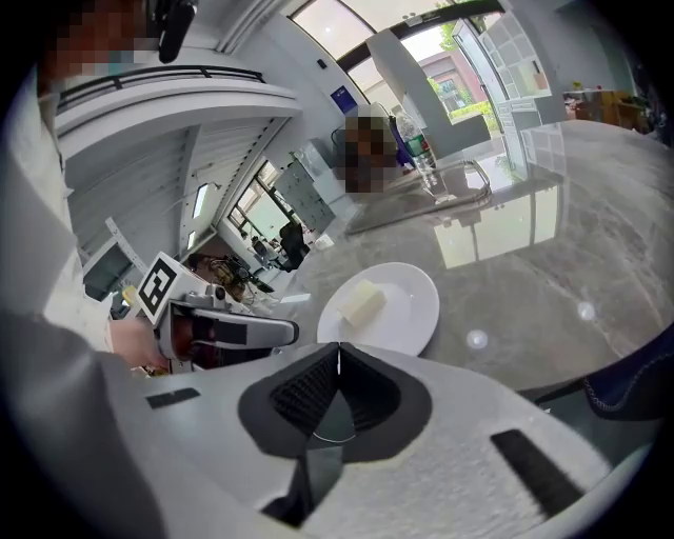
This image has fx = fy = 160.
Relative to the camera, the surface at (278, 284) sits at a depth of 356 cm.
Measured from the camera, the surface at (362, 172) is 252 cm away.
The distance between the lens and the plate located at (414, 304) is 16 cm.
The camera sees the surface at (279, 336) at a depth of 14 cm.
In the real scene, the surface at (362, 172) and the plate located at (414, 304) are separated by 289 cm, point to point.
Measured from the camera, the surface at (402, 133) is 38 cm away.
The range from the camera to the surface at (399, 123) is 37 cm.
